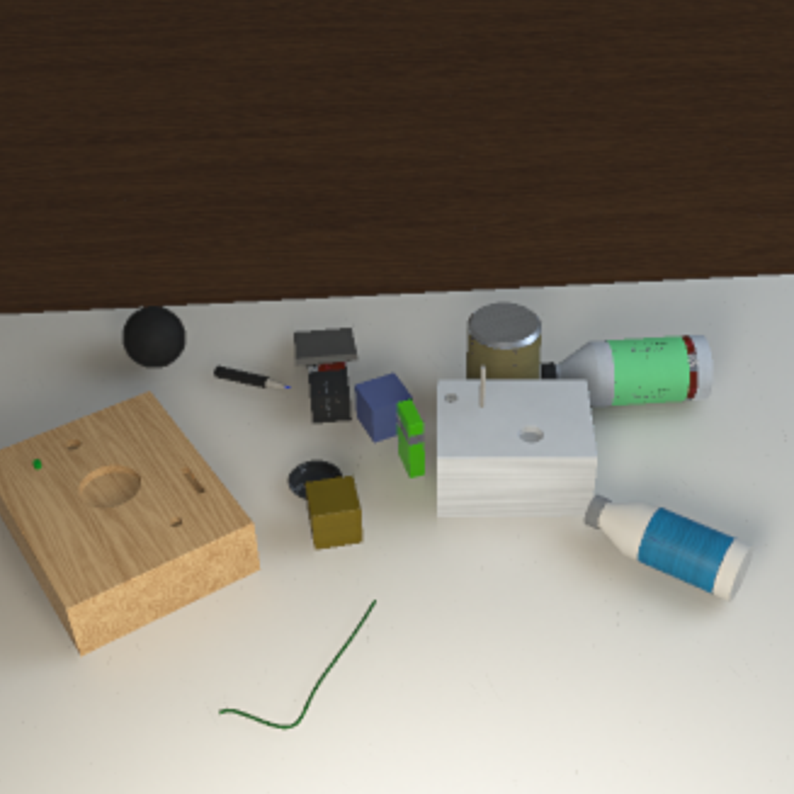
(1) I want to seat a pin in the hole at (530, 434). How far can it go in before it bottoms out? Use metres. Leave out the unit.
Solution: 0.008
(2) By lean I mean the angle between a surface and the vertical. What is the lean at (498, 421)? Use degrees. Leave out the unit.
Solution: 90
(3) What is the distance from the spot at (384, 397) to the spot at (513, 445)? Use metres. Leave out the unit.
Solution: 0.166
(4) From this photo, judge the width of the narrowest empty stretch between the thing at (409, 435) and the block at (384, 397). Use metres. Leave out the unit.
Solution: 0.026
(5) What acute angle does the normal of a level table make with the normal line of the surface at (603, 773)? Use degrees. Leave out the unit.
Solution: 0
